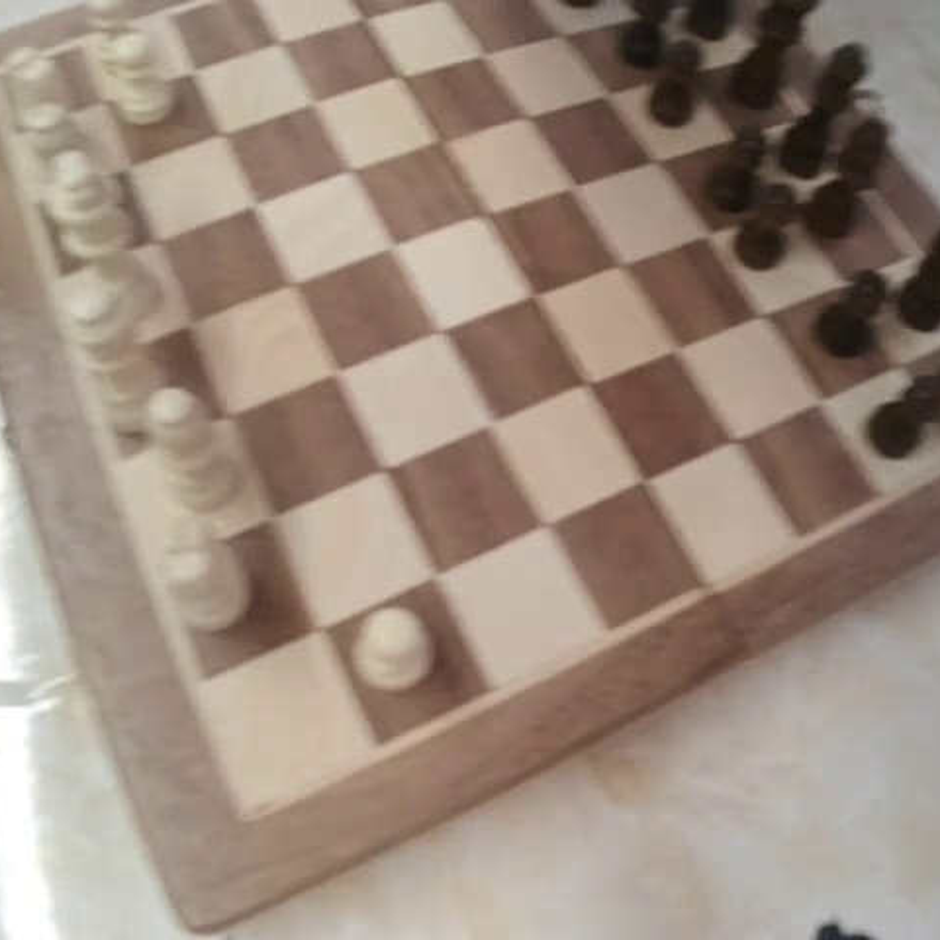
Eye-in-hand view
For a two-finger grasp, how wide is the small cream wooden chessman near (200, 470) (inches)?
0.6in
For my depth test, please say which of the small cream wooden chessman near (200, 470) and the board near (517, 412) is the farther object.
the board
